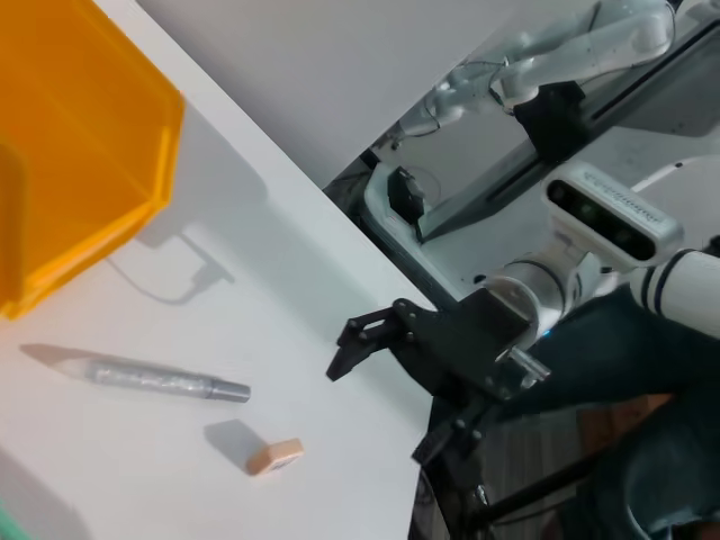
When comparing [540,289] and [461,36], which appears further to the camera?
[461,36]

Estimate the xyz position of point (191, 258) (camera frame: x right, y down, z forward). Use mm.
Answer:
(-122, -11, 522)

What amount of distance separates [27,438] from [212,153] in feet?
1.118

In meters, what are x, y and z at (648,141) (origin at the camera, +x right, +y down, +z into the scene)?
(0.765, -0.340, 1.783)

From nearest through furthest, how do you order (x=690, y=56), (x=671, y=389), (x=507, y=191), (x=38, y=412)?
(x=38, y=412) < (x=671, y=389) < (x=690, y=56) < (x=507, y=191)

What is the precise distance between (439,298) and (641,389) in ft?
2.710

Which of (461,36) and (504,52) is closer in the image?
(461,36)

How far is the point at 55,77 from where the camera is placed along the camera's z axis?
0.412m

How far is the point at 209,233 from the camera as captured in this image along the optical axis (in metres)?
0.556

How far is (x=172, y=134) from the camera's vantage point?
41.7cm

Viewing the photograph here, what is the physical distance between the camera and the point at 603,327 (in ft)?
4.317

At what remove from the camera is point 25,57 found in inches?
16.18

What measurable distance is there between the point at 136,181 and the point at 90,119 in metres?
0.045

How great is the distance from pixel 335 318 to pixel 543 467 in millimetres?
1988

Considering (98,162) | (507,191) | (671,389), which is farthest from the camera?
(507,191)

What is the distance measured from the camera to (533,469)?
2.315 metres

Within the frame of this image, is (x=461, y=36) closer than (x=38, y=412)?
No

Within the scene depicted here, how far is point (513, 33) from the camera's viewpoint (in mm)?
2036

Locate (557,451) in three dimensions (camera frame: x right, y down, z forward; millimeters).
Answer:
(752, 655, 2524)

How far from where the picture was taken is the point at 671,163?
177.8 centimetres

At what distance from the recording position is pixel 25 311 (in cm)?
35.6

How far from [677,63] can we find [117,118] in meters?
1.666

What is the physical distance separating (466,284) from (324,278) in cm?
149.5
